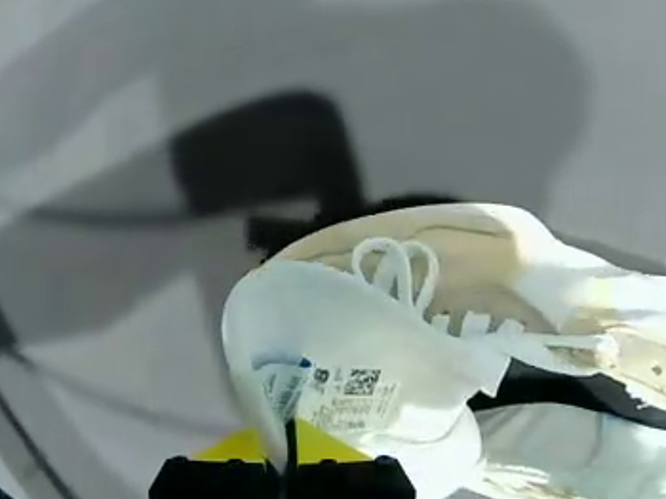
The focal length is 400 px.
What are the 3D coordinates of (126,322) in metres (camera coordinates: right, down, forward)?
(-0.135, 0.047, 0.237)

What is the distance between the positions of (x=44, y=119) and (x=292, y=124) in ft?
0.67

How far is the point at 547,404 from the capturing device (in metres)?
0.17

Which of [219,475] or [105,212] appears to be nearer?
[219,475]

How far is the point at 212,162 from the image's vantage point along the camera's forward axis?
0.22 meters

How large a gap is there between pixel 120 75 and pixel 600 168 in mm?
293

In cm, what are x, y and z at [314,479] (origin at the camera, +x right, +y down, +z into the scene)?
(-0.3, 5.1, 8.0)

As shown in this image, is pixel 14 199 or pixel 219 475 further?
pixel 14 199

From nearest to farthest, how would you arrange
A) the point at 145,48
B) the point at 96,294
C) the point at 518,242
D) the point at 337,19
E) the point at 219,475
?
the point at 219,475 < the point at 518,242 < the point at 337,19 < the point at 145,48 < the point at 96,294

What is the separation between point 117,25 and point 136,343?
8.80 inches

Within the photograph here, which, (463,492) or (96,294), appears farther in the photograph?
(96,294)

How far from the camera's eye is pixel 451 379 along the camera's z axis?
0.13 m

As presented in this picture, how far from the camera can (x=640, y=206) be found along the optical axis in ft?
0.56

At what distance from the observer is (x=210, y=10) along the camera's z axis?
20.9 cm

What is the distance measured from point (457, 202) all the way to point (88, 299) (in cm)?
24.3

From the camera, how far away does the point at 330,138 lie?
7.97 inches

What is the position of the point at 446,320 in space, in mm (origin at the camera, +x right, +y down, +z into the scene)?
(47, 29, 161)

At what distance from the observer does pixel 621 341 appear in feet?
0.47

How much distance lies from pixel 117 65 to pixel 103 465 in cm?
30.7

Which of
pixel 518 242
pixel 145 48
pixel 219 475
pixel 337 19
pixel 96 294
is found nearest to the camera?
pixel 219 475

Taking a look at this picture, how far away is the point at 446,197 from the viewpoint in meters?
0.19

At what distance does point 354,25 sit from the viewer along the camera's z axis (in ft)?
0.64
